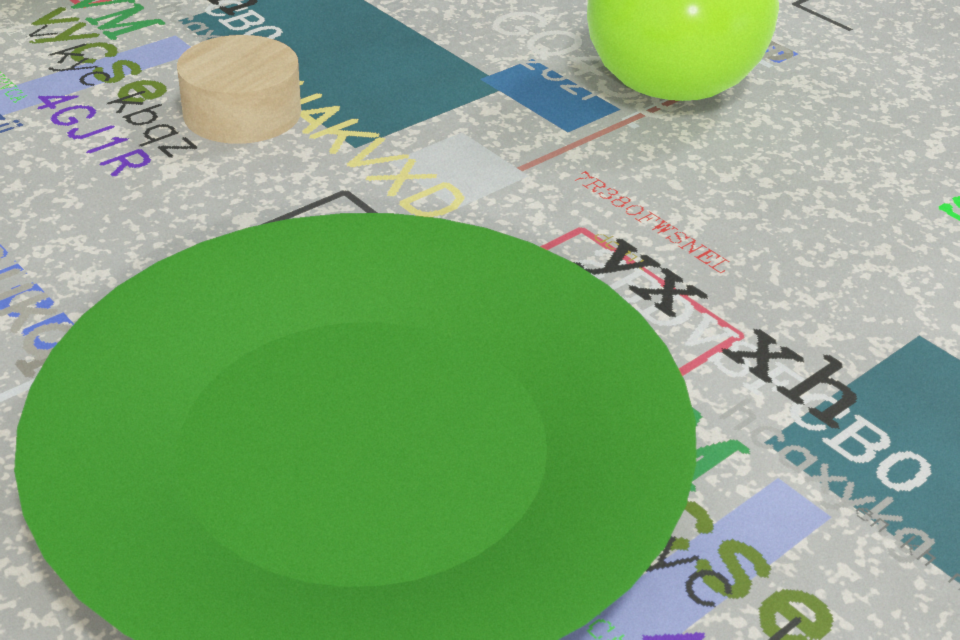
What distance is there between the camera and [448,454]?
32.9 cm

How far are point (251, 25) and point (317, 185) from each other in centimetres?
12.1

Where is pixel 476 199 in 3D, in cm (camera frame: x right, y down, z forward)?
(-0.1, -4.1, 42.6)

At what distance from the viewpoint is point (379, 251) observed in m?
0.380

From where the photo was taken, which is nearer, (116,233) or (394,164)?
(116,233)

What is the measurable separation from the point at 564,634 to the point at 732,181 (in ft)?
0.713

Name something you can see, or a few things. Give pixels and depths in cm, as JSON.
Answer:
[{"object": "cylinder", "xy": [239, 88], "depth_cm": 43.7}]

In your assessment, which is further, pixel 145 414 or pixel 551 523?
pixel 145 414

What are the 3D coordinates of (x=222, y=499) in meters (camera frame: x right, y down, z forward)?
(-0.064, 0.045, 0.314)

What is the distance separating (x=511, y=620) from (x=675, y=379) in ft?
0.293

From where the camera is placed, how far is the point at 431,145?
45.1 cm

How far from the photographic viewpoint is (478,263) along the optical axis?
0.376 m

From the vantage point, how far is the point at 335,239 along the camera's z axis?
38.1cm

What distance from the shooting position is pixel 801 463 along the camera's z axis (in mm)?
337

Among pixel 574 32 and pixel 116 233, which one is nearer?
pixel 116 233

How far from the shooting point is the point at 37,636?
28.5cm

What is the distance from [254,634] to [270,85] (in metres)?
0.225

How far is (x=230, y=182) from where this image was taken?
0.428m
